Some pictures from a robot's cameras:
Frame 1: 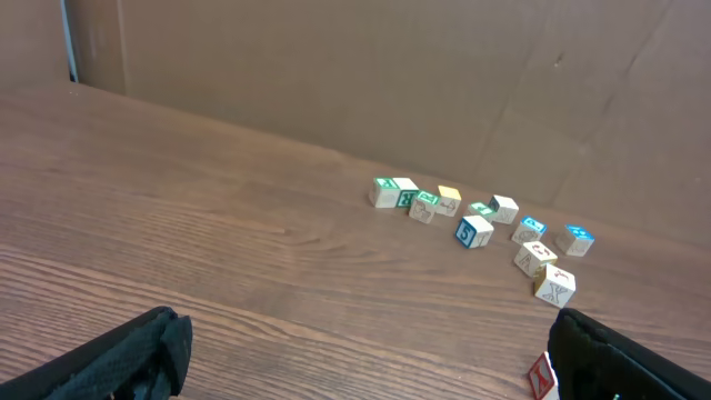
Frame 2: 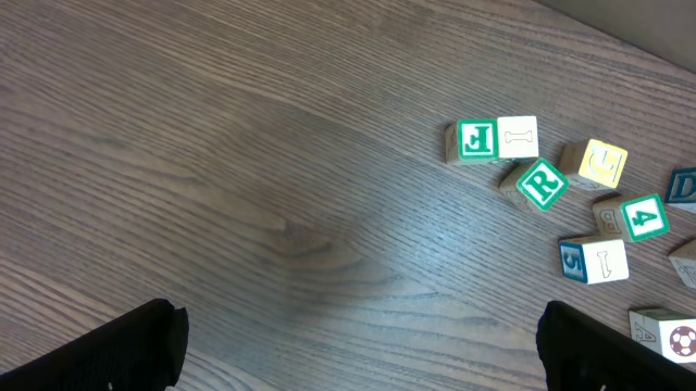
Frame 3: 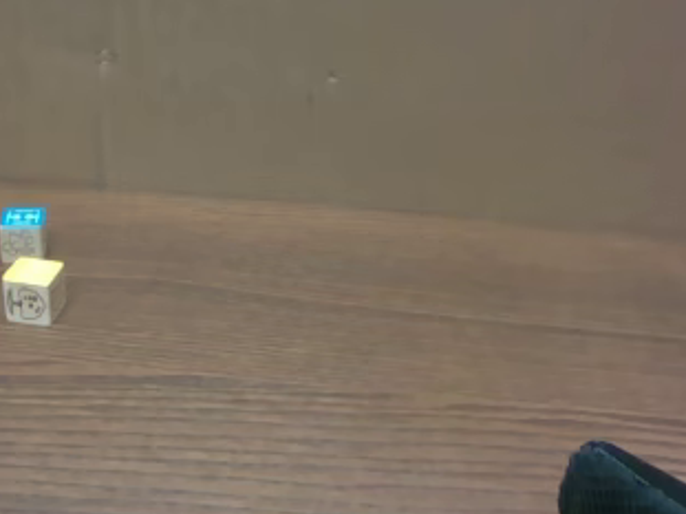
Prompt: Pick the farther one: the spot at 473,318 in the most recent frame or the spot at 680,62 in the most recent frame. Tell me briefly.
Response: Farther: the spot at 680,62 in the most recent frame

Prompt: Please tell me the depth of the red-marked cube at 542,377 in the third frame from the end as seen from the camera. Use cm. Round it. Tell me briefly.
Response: Roughly 30 cm from the viewpoint.

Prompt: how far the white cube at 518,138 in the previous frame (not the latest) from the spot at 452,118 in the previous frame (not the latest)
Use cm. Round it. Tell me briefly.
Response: 5 cm or so.

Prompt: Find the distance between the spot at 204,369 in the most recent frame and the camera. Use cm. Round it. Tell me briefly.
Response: The depth is 41 cm.

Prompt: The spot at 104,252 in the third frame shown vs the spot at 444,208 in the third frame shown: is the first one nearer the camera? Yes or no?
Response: yes

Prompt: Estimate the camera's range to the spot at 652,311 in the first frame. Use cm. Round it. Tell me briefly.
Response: About 43 cm from the camera.

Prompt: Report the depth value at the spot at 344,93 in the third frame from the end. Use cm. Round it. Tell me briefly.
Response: Close to 59 cm.

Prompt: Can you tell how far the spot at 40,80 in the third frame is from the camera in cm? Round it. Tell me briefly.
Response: 57 cm, roughly.

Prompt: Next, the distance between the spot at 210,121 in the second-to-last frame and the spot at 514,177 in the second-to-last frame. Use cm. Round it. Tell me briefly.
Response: It comes to 24 cm.

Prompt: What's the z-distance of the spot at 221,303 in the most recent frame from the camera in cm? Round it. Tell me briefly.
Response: Approximately 48 cm.

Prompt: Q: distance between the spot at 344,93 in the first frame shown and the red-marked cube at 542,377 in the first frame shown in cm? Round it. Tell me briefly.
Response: Approximately 47 cm.

